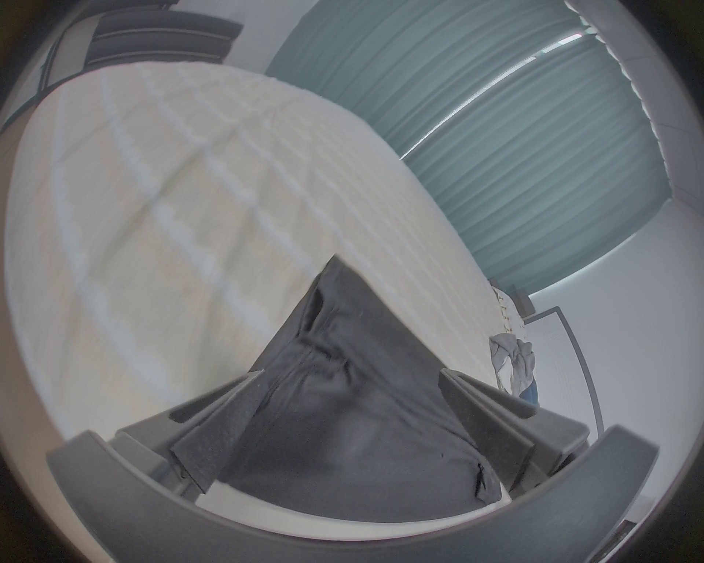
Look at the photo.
Operator: Is pixel (262, 252) in front of pixel (385, 164), as seen from the camera?
A) No B) Yes
Robot: B
Operator: Is pixel (207, 170) in front of pixel (337, 111), as seen from the camera?
A) Yes B) No
Robot: A
Operator: Is pixel (292, 235) in front of pixel (364, 227), as seen from the camera?
A) No B) Yes
Robot: B
